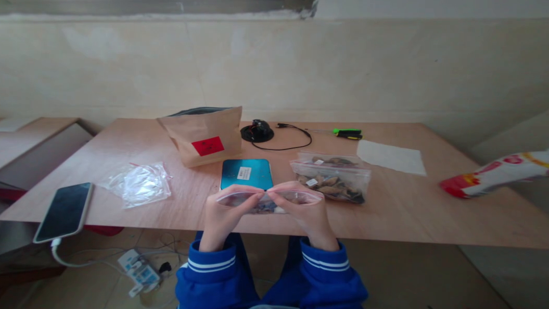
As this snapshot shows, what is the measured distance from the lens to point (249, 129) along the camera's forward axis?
60.2cm

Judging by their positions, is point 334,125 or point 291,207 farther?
point 334,125

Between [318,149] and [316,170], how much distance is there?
16.1 centimetres

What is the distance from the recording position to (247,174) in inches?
16.71

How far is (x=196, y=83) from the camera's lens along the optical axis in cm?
50.9

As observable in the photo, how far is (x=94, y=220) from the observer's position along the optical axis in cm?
29.9

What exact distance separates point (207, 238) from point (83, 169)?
494 mm

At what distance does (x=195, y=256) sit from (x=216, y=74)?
23.71 inches

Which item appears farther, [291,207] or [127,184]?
[127,184]

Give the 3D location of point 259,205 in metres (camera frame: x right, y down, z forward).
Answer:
(-0.027, 0.117, 0.289)

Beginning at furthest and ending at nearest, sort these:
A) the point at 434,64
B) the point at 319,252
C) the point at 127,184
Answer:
the point at 434,64, the point at 127,184, the point at 319,252

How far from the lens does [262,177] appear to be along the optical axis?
425 mm

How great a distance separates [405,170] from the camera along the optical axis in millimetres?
548

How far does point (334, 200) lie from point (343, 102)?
456 mm

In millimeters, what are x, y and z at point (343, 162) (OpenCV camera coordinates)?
(171, 27, 467)

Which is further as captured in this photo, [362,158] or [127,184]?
[362,158]

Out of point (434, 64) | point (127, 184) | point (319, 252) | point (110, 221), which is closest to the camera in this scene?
point (319, 252)

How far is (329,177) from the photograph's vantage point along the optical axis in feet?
1.38

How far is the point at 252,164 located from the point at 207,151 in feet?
0.43

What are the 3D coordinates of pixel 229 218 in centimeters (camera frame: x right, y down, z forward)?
(-6.6, 12.5, 23.3)

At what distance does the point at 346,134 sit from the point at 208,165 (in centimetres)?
49.3

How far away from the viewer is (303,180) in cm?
42.4

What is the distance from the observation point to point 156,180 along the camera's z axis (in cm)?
39.5
